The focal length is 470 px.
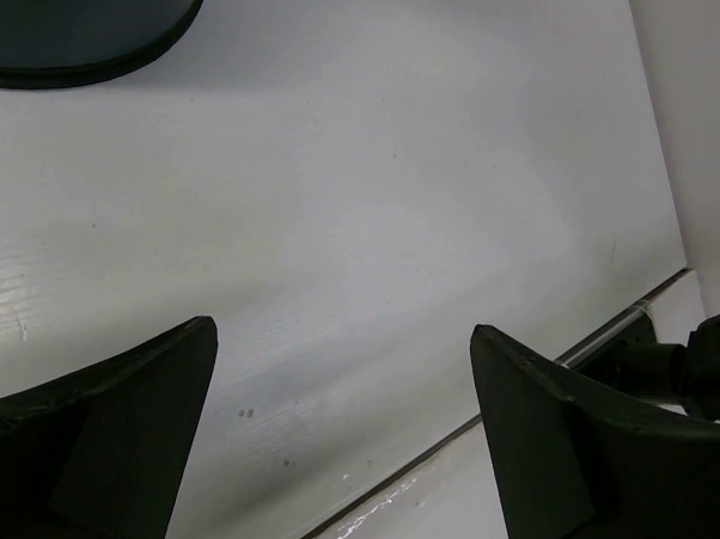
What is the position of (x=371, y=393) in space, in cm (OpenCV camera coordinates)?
(0.8, 8.3, 31.2)

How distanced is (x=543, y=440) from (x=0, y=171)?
0.237 m

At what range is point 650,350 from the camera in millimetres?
482

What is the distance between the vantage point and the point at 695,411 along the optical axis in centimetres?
43.3

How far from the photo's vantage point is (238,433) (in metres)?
0.254

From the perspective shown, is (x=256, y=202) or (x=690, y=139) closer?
(x=256, y=202)

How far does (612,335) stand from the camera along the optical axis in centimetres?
51.7

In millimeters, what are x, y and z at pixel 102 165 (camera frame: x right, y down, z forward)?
(-126, -51, 230)

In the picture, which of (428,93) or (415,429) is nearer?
(415,429)

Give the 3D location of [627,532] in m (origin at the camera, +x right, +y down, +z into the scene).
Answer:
(0.038, 0.038, 0.066)

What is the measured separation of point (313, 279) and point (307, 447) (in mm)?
102

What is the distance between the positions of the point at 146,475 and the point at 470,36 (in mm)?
440

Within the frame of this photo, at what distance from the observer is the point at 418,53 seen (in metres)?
0.381

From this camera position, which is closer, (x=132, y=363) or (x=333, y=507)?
(x=132, y=363)

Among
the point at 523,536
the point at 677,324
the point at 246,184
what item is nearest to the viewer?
the point at 523,536

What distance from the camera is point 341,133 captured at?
32.3 cm

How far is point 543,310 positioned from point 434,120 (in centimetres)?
20.7

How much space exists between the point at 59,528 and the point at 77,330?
163mm

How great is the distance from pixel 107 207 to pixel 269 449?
6.12 inches

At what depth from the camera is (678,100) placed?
0.670 meters

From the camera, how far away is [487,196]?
0.414 metres

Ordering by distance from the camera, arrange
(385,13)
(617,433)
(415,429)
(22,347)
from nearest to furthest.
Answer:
1. (617,433)
2. (22,347)
3. (415,429)
4. (385,13)

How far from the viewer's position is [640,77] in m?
0.664
